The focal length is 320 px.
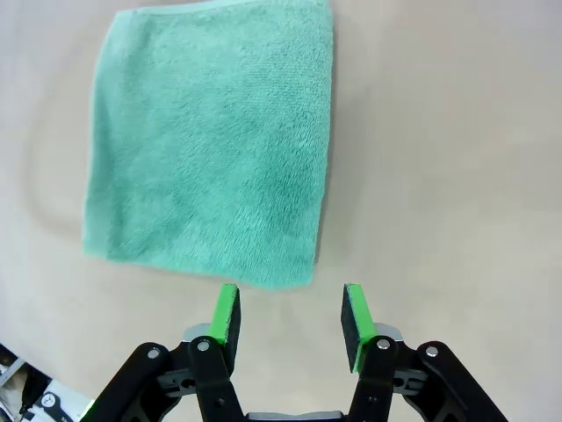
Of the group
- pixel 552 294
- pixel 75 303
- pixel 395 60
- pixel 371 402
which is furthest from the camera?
pixel 75 303

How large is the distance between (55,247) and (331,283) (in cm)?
28.9

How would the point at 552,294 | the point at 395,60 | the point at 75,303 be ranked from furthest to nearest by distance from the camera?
the point at 75,303 → the point at 552,294 → the point at 395,60

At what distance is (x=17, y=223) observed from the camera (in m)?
0.291

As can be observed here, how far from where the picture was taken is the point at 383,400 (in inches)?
2.95

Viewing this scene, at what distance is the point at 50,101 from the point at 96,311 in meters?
0.227

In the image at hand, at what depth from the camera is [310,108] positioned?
0.631 ft

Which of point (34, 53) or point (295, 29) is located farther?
point (34, 53)

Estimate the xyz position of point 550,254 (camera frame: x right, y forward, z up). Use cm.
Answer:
(22.0, 19.4, -3.0)

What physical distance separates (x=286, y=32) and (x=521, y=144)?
180mm

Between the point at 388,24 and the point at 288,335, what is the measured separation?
0.249 m

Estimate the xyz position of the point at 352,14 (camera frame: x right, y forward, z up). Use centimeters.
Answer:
(4.5, 17.3, 13.1)

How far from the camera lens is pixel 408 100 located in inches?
7.29

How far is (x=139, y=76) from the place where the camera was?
0.666 ft

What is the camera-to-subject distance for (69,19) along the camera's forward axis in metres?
0.202

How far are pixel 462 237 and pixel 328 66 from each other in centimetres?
15.1

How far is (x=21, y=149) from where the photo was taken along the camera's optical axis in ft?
0.837

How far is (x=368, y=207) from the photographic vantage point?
0.696ft

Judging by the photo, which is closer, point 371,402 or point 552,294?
point 371,402

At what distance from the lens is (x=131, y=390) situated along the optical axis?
77 mm

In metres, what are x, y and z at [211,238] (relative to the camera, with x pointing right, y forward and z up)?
(-0.052, 0.228, -0.015)

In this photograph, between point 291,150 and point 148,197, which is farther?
point 148,197

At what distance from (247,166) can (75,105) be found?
0.567 feet
